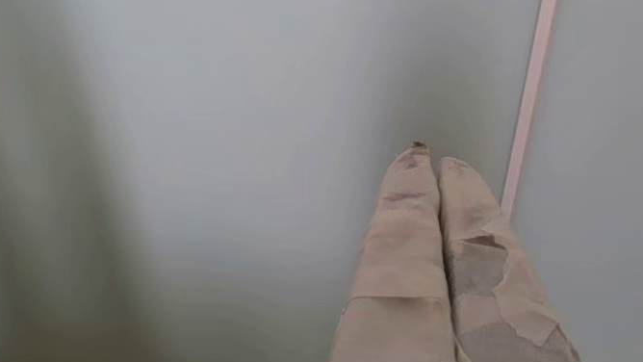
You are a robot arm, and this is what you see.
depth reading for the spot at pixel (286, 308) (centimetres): 67.8
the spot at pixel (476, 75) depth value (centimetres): 50.8
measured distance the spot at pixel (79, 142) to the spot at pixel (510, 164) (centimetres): 40.1
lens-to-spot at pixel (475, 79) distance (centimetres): 51.0
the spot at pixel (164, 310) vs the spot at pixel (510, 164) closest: spot at pixel (510, 164)
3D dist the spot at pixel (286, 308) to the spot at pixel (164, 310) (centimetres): 14.1
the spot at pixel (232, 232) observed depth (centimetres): 63.4
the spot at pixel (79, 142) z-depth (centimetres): 60.5
